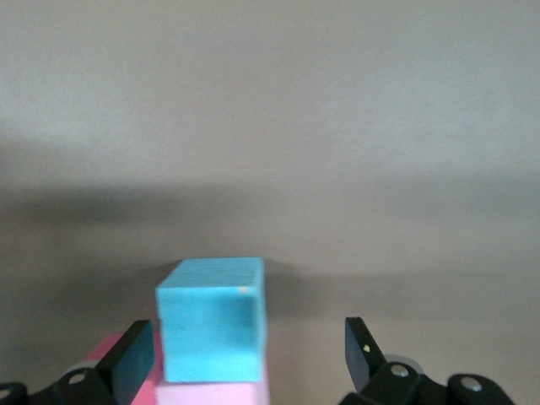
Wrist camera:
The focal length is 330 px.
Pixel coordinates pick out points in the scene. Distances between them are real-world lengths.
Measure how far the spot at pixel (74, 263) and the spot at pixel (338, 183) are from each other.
21.0 centimetres.

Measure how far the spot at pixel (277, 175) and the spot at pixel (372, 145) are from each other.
7.1 centimetres.

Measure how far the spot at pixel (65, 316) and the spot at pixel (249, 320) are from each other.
17.0 centimetres.

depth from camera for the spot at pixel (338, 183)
23.6 centimetres.

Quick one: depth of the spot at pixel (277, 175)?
23.5 centimetres.

